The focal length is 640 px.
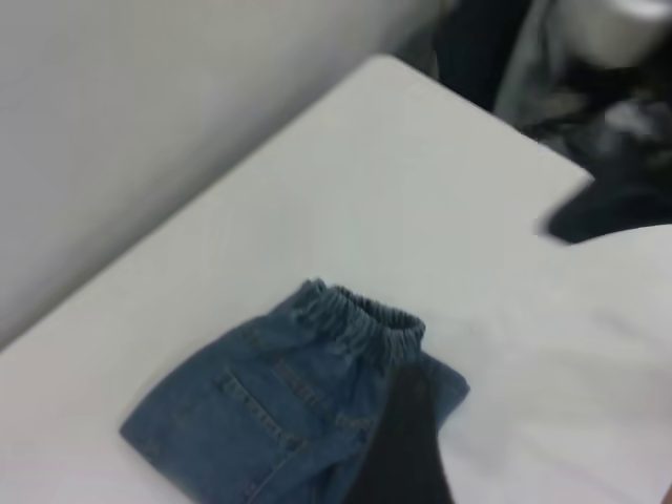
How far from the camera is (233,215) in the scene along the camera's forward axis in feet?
2.408

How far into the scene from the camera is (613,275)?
719 mm

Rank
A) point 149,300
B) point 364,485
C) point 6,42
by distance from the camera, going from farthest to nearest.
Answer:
point 149,300 → point 6,42 → point 364,485

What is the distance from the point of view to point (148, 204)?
2.283ft

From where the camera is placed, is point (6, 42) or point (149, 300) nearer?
point (6, 42)

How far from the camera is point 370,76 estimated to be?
89.9 centimetres

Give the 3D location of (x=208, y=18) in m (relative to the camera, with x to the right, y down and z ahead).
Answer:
(-0.123, -0.220, 0.591)

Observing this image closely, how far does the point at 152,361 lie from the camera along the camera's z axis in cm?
62.0

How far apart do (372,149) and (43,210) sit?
0.397m

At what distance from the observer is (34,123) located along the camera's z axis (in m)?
0.502

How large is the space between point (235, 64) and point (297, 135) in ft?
0.546

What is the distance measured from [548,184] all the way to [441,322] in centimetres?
25.4

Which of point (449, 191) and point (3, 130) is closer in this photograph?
point (3, 130)

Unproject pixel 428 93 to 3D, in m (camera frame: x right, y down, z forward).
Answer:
(0.117, -0.227, 0.883)

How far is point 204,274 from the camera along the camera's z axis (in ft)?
2.240

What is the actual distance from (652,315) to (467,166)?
0.272 meters

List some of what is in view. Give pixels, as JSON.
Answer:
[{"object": "pants", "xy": [264, 411]}]

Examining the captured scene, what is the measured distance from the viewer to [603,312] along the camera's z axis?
2.265 feet
